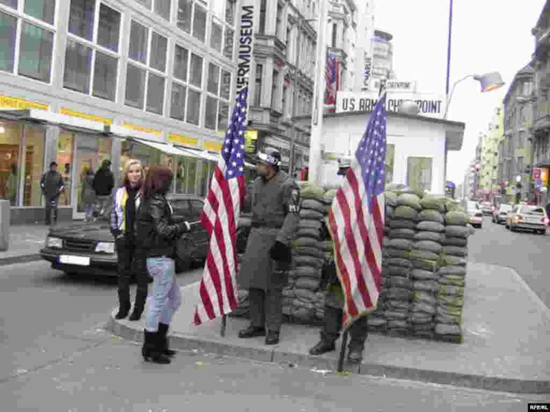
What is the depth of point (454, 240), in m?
7.062
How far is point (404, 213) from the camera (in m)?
7.055
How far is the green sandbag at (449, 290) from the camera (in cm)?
685.2
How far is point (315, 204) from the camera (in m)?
7.273
